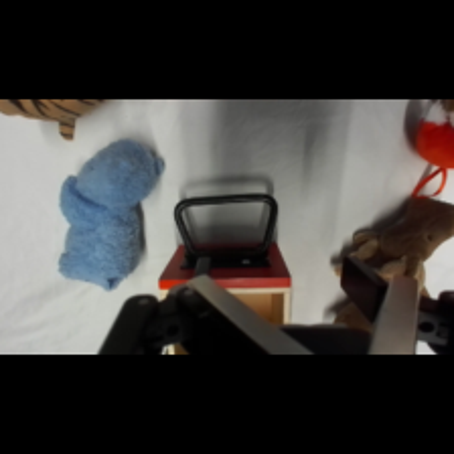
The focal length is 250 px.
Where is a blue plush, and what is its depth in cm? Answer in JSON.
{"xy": [100, 205], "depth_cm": 22.9}
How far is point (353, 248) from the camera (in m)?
0.294
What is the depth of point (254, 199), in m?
0.238
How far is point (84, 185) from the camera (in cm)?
21.8
